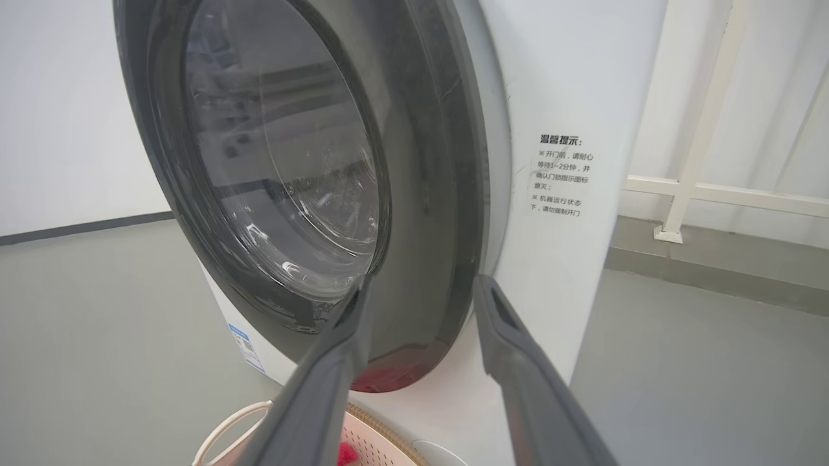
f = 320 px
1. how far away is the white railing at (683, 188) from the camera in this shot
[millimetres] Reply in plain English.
In camera coordinates, the white railing at (683, 188) has a depth of 761 millimetres.
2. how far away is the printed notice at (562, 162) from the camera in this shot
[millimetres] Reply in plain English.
In camera coordinates, the printed notice at (562, 162) has a depth of 173 millimetres.
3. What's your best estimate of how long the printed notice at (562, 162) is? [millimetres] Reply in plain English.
End to end, the printed notice at (562, 162) spans about 46 millimetres.
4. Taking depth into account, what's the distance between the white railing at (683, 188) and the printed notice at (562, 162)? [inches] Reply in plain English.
The white railing at (683, 188) and the printed notice at (562, 162) sit about 32.6 inches from each other.
